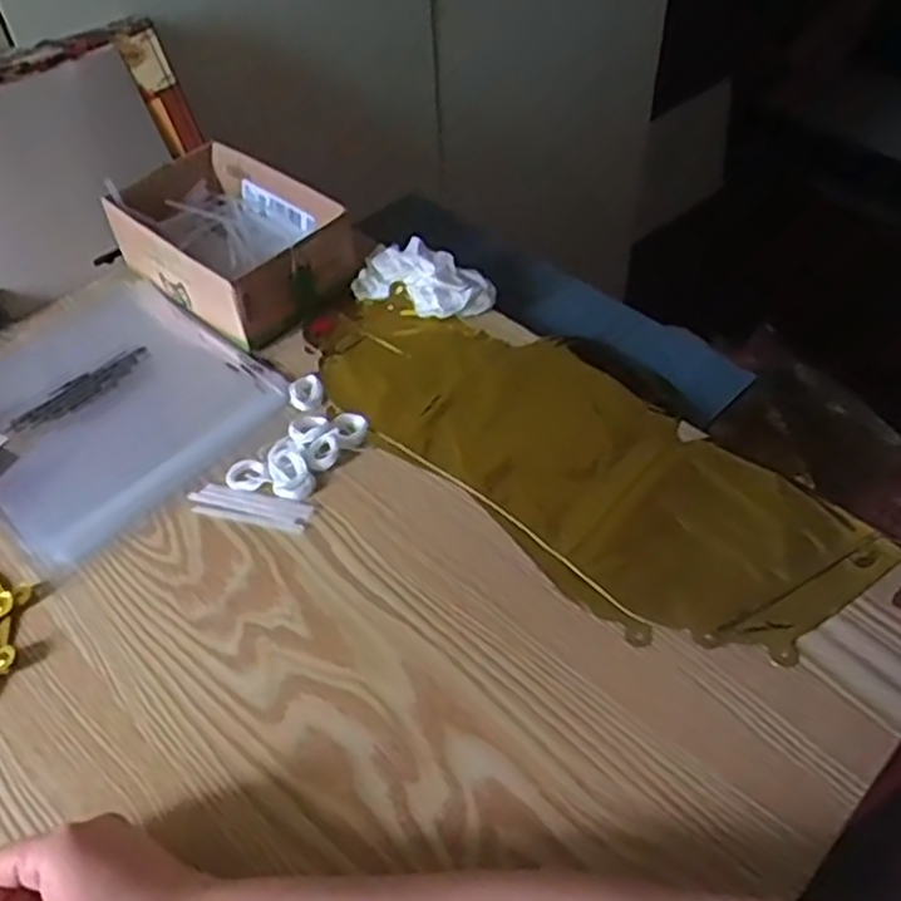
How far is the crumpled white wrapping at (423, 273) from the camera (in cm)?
67.3
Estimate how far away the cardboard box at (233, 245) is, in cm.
70.7
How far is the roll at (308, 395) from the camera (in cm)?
60.9
